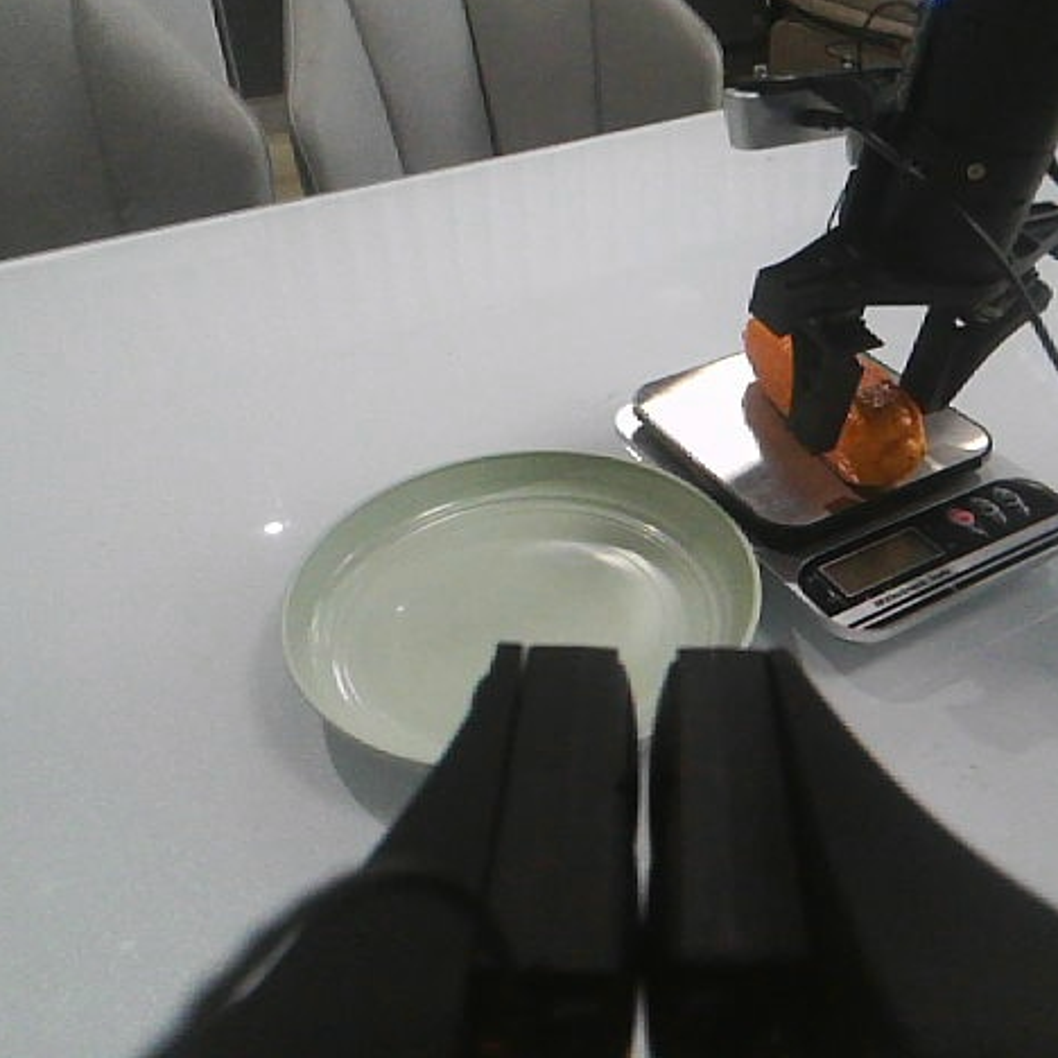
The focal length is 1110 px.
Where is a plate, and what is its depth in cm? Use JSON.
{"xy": [532, 548], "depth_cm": 51.9}
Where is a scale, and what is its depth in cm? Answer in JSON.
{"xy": [873, 559], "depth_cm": 48.2}
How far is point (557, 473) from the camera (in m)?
0.543
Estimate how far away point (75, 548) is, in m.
0.538
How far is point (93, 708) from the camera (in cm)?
45.3
